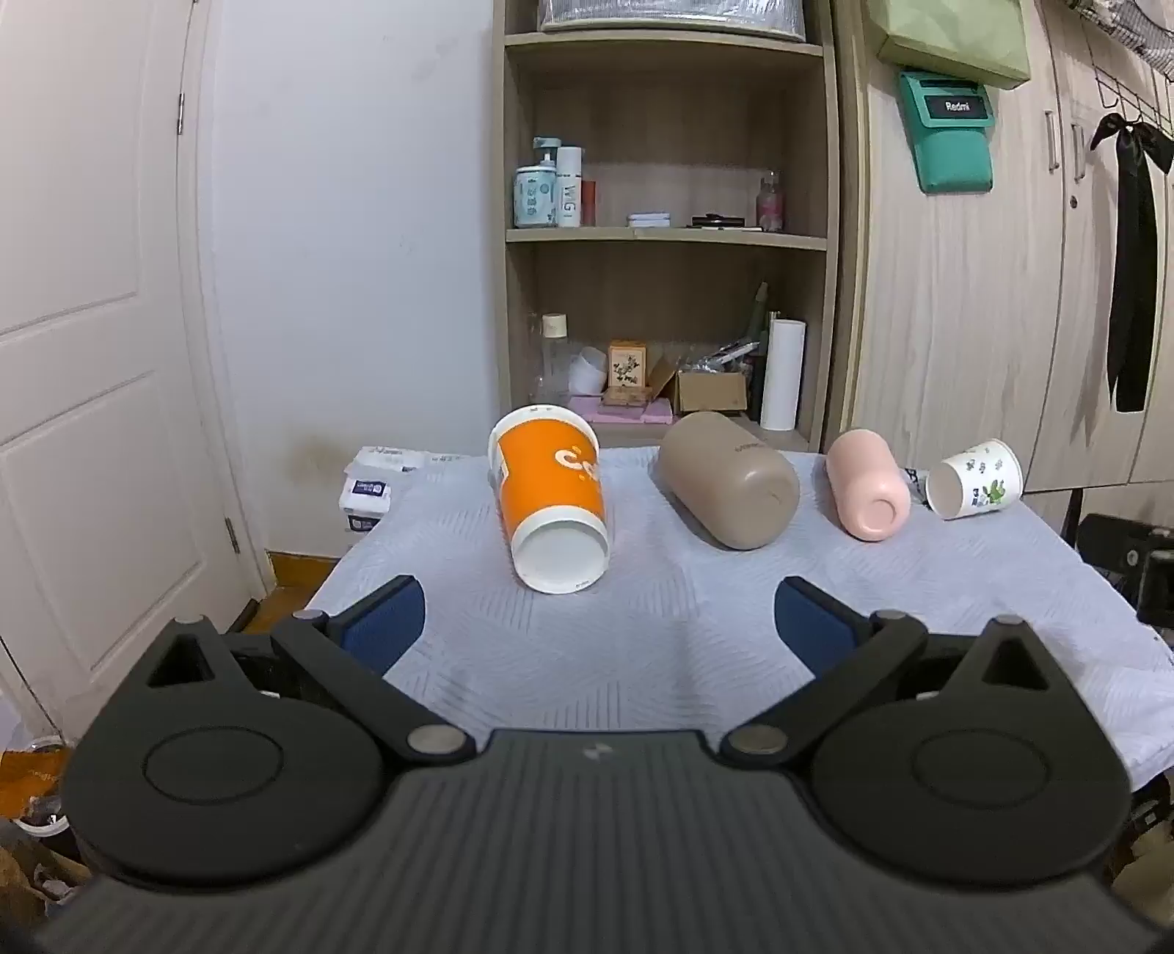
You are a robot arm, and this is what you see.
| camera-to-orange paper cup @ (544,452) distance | 36.5 cm. |
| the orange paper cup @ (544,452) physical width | 6.5 cm. |
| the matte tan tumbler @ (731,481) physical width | 7.0 cm. |
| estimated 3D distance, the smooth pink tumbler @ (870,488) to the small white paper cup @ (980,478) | 13.0 cm. |
